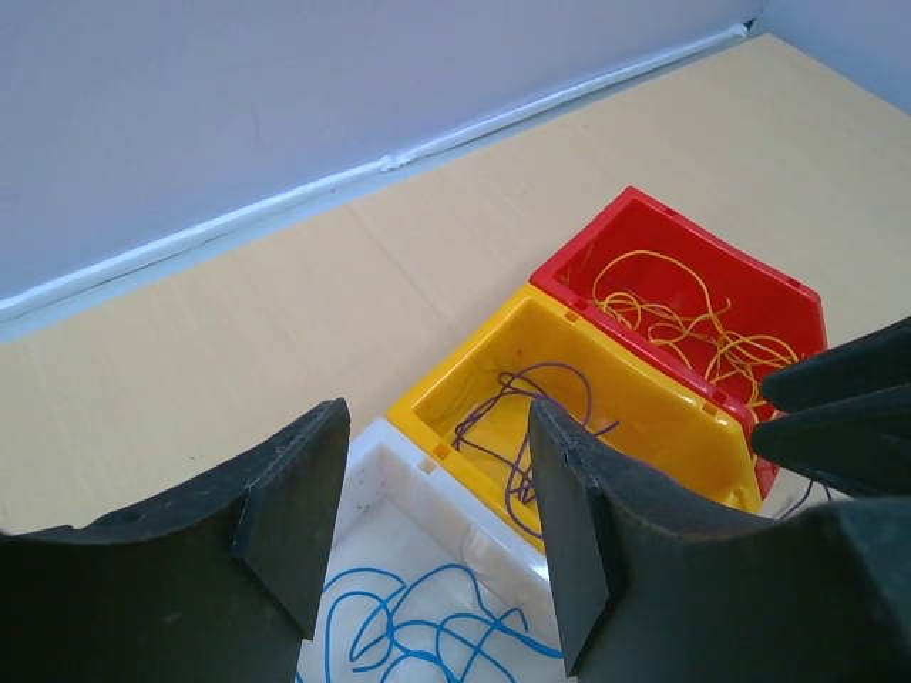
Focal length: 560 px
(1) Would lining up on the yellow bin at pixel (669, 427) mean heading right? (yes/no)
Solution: Yes.
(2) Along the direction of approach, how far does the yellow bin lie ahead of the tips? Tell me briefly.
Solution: Still 0.079 m.
